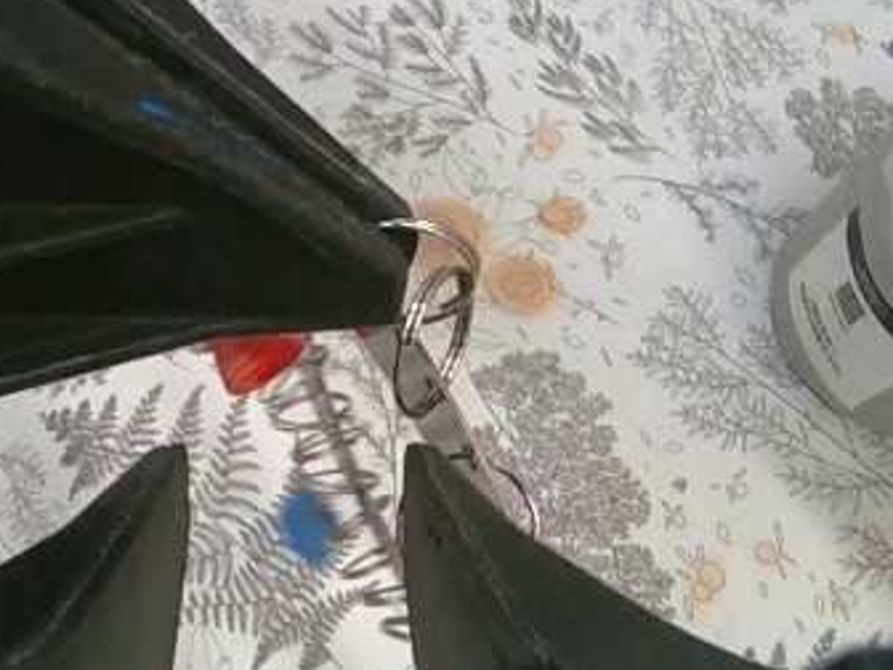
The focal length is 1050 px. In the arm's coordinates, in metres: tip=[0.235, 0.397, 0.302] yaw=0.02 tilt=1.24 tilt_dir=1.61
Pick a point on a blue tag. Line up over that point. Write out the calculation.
Blue tag: pixel (304, 522)
Going straight down, the gripper lands at: (345, 642)
Offset right in the image ≈ -0.016 m
Offset up in the image ≈ 0.047 m
Image right, in the arm's axes = (cos(yaw), sin(yaw)) = (cos(0.02), sin(0.02)) = (1.000, 0.020)
Image up, in the arm's axes = (-sin(yaw), cos(yaw)) = (-0.020, 1.000)
Move = offset right × image right + offset up × image up = -0.016 × (1.000, 0.020) + 0.047 × (-0.020, 1.000) = (-0.017, 0.047) m
Target = tip + move = (0.235, 0.397) + (-0.017, 0.047) = (0.218, 0.444) m
Distance to move = √((-0.017)² + 0.047²) = 0.050 m
Lined up already (within 0.02 m)? 0.050 ≥ 0.02, so no
